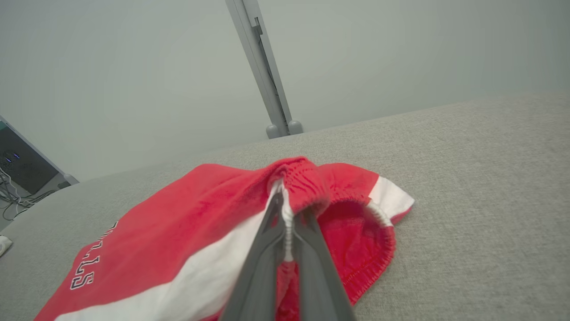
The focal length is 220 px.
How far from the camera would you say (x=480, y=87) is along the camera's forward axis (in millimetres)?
504

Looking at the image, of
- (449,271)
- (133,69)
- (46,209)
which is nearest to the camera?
(449,271)

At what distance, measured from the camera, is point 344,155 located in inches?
9.77

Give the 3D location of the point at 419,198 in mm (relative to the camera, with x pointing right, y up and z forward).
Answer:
(106, -16, 173)

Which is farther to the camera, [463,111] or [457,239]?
[463,111]

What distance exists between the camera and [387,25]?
455 mm

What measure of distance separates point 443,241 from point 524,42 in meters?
0.595

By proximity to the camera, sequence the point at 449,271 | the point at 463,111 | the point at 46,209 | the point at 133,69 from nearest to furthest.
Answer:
the point at 449,271 → the point at 463,111 → the point at 46,209 → the point at 133,69

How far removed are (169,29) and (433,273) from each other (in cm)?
67.0

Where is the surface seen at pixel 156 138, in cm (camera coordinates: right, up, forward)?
(-43.1, 13.5, 73.0)

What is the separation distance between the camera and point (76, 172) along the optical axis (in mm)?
883

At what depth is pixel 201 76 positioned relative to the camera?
0.580 meters

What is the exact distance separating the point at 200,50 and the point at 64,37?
36.7cm

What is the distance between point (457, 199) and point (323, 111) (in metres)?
0.484

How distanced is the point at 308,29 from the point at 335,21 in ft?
0.192

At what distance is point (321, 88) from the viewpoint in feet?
1.839

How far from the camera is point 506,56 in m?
0.456

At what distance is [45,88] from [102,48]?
27.7cm

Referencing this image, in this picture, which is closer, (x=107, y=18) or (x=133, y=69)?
(x=107, y=18)

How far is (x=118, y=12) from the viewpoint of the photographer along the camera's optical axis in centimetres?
49.5

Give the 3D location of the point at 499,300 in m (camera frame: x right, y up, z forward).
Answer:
(0.111, -0.063, 0.109)

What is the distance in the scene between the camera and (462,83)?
50.6 cm

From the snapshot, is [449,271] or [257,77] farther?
[257,77]
